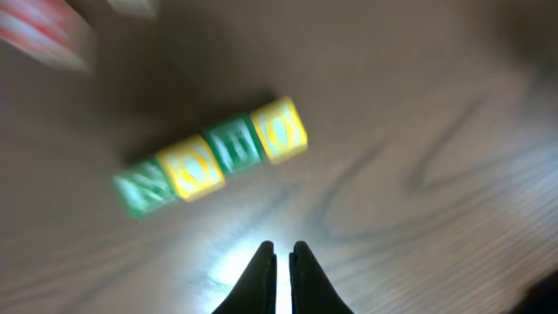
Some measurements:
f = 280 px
Does the width of the green-faced cube at [231, 136] fall short of 0.6 inches? Answer yes or no.
No.

How should the green-faced cube at [231, 136] be displaced, using the camera's left/right, up/down and forward/back directions, so that it sits where the yellow cube at [275, 119] is?
Right: 1.1 inches, up: 0.5 inches, forward: 0.2 inches.

